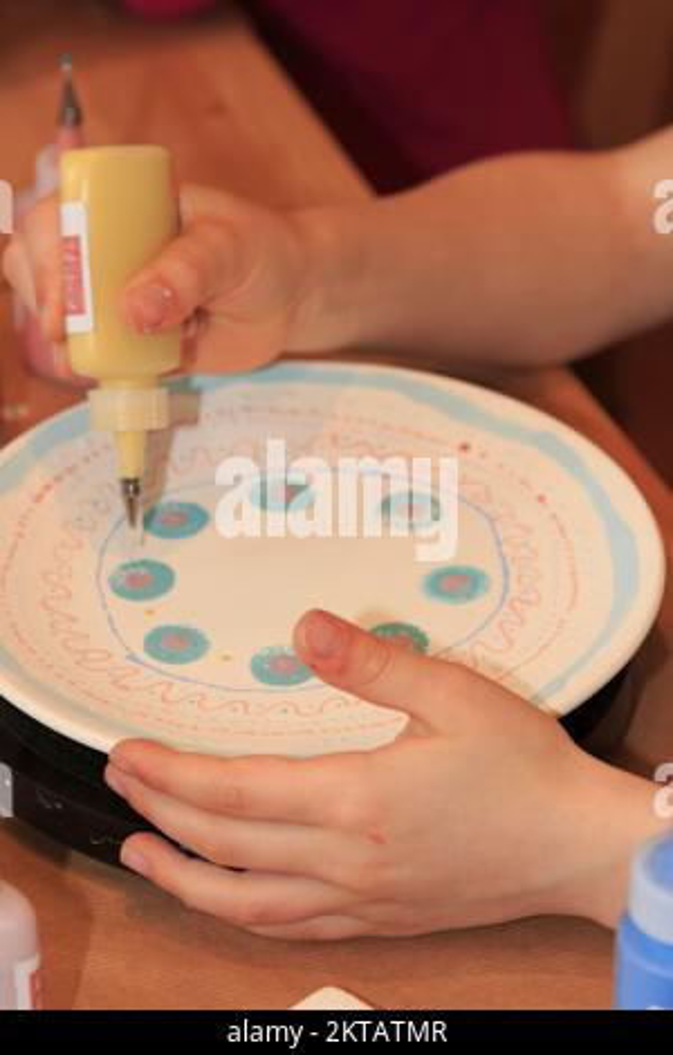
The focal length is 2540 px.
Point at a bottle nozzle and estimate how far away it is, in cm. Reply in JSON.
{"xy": [68, 97], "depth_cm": 92.8}
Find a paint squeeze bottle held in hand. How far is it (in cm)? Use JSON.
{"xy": [97, 281], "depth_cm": 80.2}
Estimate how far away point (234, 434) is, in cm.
88.8
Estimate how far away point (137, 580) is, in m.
0.808
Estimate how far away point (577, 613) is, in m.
0.783
